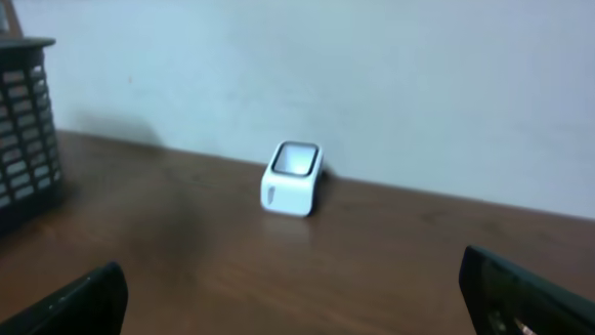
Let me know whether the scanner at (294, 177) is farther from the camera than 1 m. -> No.
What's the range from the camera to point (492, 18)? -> 0.497 m.
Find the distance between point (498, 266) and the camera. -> 0.081 m.
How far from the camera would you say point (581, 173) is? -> 0.540 m.
